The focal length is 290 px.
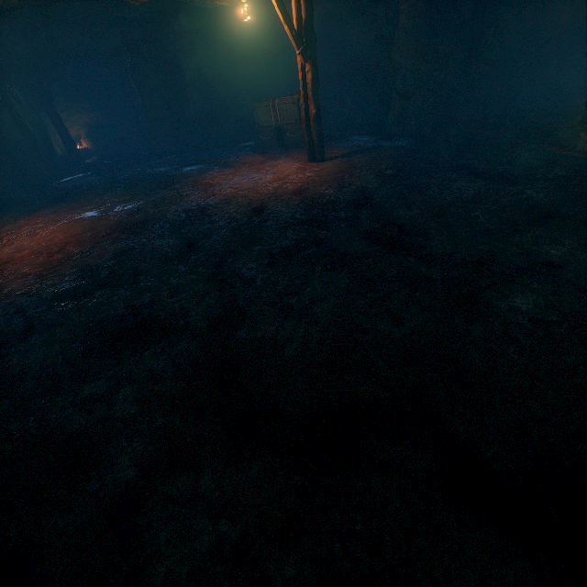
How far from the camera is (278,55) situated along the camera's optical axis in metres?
13.6

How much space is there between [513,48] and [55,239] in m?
16.3

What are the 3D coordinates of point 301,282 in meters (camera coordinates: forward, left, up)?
(3.99, -0.11, 0.16)

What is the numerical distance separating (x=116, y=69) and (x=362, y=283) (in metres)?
18.9

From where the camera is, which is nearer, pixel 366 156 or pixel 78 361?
pixel 78 361

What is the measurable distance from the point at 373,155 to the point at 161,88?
11091 mm

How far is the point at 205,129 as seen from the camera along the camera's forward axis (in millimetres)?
15242

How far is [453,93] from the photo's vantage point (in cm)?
1059

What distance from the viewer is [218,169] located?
10914 millimetres

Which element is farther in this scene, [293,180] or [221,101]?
[221,101]

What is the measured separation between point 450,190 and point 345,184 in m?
2.45

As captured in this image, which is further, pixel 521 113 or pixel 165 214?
pixel 521 113

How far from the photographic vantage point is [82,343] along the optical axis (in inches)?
141

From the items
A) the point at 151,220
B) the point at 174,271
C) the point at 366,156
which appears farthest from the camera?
the point at 366,156

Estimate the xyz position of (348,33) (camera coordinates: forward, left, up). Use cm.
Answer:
(1195, -222, 1058)

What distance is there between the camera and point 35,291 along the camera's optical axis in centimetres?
480

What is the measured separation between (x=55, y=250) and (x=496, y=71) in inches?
590

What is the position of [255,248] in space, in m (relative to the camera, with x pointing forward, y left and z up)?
(4.96, 0.64, 0.77)

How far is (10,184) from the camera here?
11.6 metres

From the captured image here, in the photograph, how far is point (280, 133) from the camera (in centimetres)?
1241

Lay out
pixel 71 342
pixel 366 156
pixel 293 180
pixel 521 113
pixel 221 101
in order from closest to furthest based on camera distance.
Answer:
pixel 71 342
pixel 293 180
pixel 366 156
pixel 521 113
pixel 221 101

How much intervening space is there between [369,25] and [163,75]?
9211 millimetres

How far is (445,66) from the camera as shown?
32.2 feet
